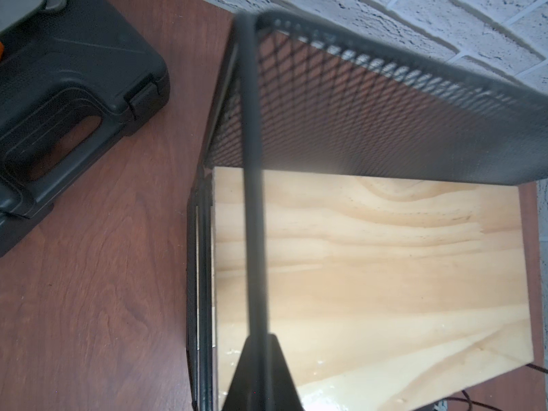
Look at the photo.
<question>Give me the depth of the spot at (333, 381). (Unit: centimetres)</question>
<answer>about 14.4 centimeters</answer>
<question>camera to the spot at (176, 249) distance pls
(Unit: centimetres)</question>
<answer>about 27.0 centimeters</answer>
<question>I want to know how far the spot at (485, 278) is from the spot at (35, 390). (Unit: centimetres)</question>
<answer>about 42.4 centimeters</answer>
<question>what is distance of the spot at (117, 182) to the camera
(Unit: centimetres)</question>
<answer>about 25.2 centimeters</answer>
<question>Compute the norm of the vector from the spot at (333, 381) to the spot at (176, 249). (Unit: centimetres)</question>
<answer>about 20.6 centimeters</answer>
<question>In this image, is the spot at (485, 278) over 40 centimeters away from the camera? Return a boolean.</question>
<answer>false</answer>
<question>What's the z-distance of the spot at (35, 390) from the camera (centimetres)?</question>
<answer>about 21.3 centimeters</answer>
